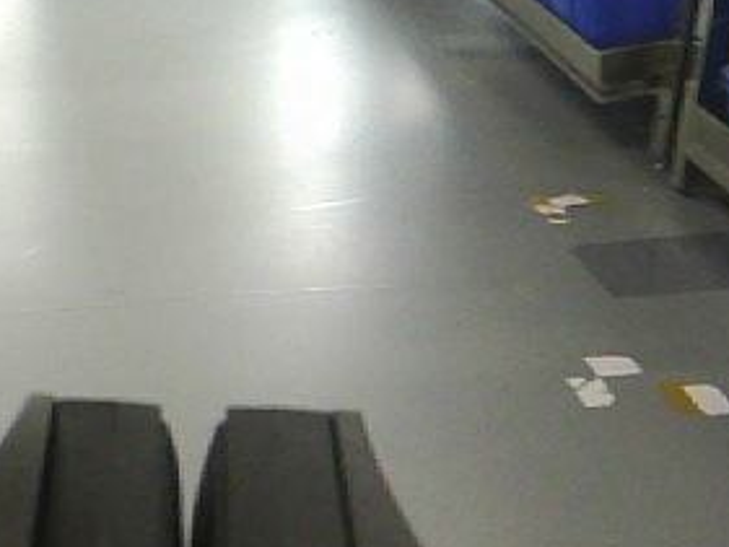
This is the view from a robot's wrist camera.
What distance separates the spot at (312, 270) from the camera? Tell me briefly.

Looks like 209 centimetres.

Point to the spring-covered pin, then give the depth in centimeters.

I can't find the spring-covered pin in this picture.

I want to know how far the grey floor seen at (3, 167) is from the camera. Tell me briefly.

Somewhere near 238 centimetres.

